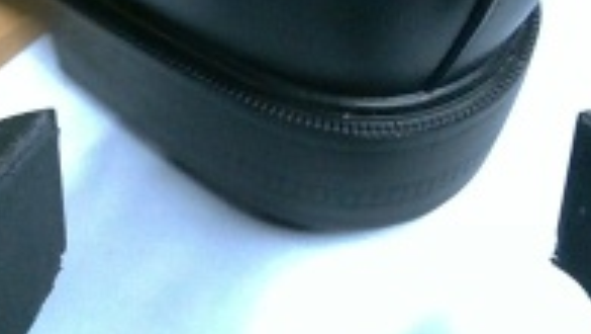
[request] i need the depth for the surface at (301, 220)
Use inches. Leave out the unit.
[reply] 5.5
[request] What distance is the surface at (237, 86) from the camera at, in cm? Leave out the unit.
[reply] 12.2
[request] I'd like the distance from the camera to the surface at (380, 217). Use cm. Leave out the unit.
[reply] 14.0
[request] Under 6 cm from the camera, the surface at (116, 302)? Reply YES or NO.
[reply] NO.
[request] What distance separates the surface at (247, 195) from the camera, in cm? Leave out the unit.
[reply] 14.1
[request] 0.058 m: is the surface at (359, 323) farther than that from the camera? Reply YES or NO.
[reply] YES.
